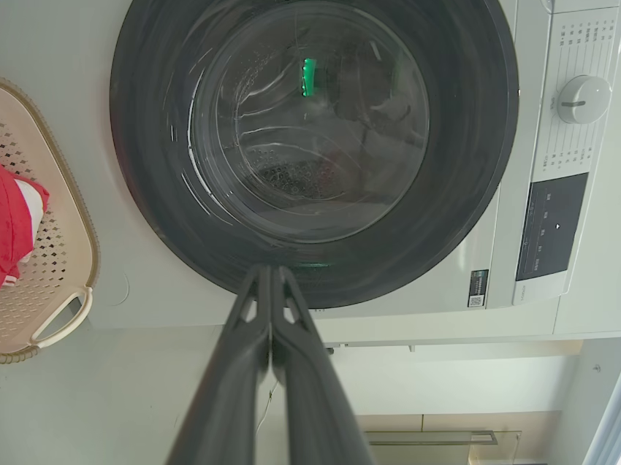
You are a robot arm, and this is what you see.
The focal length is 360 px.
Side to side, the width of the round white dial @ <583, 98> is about 5.2cm.
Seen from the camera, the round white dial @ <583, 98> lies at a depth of 35.9cm.
